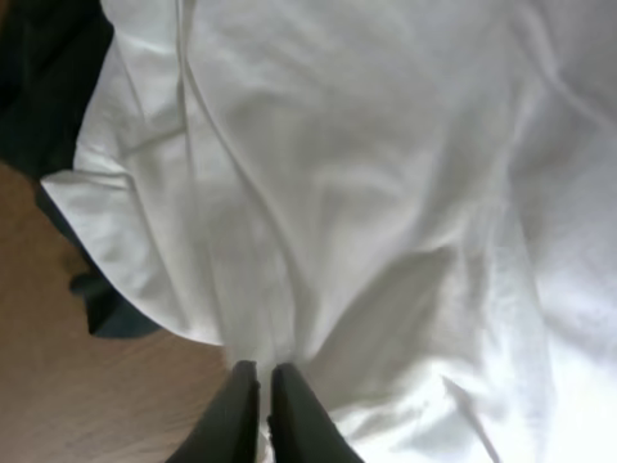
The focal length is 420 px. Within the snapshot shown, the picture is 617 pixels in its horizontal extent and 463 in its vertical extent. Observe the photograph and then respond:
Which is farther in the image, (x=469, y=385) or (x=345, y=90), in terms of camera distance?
(x=469, y=385)

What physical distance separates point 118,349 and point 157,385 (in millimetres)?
29

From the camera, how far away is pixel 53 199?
7.22 inches

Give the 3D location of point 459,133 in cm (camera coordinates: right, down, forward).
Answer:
(6.8, -4.5, 19.7)

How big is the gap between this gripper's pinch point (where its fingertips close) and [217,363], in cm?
13.1

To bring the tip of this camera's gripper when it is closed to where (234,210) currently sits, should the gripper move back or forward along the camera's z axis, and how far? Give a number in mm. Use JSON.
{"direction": "forward", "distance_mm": 99}

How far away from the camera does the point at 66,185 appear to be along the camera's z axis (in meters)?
0.182

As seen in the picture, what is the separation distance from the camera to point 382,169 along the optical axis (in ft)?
0.641

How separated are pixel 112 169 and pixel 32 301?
87 mm

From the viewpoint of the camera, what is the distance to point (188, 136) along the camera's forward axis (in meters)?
0.185

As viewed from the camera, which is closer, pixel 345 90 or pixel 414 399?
pixel 345 90

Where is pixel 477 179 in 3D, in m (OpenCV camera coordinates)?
(0.076, -0.024, 0.199)

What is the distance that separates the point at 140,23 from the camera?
172mm

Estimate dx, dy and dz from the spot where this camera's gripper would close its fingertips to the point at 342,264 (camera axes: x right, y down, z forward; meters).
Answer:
(0.026, -0.019, 0.106)

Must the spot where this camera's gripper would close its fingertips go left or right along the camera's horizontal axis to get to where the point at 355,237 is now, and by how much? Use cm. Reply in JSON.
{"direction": "right", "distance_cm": 3.2}

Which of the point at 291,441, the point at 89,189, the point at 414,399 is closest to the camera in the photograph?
the point at 291,441

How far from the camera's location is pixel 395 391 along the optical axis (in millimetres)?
208

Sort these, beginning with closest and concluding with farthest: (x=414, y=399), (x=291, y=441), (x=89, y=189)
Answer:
(x=291, y=441)
(x=89, y=189)
(x=414, y=399)

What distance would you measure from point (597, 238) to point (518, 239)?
3.5cm

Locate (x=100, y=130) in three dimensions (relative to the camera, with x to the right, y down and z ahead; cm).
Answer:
(-9.4, -4.6, 17.9)

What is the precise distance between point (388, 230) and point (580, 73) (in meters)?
0.105

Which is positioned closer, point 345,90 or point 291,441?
point 291,441

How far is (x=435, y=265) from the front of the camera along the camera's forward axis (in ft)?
0.665

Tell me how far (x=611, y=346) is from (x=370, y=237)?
0.129 metres

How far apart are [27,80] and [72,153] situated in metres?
0.037

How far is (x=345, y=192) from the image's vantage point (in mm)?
195

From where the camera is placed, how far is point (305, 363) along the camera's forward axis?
205 mm
